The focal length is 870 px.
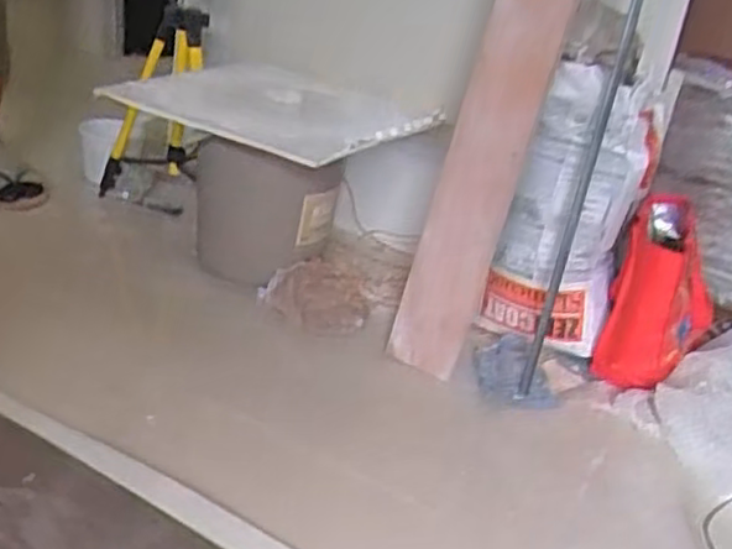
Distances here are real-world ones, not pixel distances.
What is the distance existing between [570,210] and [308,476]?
57.4cm

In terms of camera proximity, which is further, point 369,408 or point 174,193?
point 174,193

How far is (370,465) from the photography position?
3.996 ft

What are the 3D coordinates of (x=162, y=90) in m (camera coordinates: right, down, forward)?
(-0.325, -0.294, 1.392)

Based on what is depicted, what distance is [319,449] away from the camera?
1.24 metres

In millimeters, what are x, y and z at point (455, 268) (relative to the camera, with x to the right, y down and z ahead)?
(137, -8, 1341)

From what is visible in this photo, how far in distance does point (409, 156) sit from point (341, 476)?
90.5cm

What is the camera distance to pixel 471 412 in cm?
133.8

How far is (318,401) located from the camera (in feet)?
4.37

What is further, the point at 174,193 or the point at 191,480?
the point at 174,193

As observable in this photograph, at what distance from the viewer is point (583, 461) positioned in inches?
48.89

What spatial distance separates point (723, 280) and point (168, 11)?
3.691 feet

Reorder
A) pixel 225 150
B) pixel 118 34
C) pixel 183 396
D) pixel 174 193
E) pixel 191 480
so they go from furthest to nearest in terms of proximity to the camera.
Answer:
pixel 118 34
pixel 174 193
pixel 225 150
pixel 183 396
pixel 191 480

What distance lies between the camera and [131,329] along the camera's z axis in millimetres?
1389

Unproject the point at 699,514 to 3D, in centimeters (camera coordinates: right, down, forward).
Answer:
(42.9, 30.9, 113.0)

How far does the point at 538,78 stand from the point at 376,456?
577 millimetres

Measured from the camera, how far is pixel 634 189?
4.548ft

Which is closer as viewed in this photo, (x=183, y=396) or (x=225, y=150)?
(x=183, y=396)

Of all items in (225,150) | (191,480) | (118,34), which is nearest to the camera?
(191,480)

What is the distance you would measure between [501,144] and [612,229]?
0.27 metres

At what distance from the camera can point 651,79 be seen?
1.34 meters

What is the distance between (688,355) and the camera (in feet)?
4.46

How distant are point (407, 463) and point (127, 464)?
38.9cm
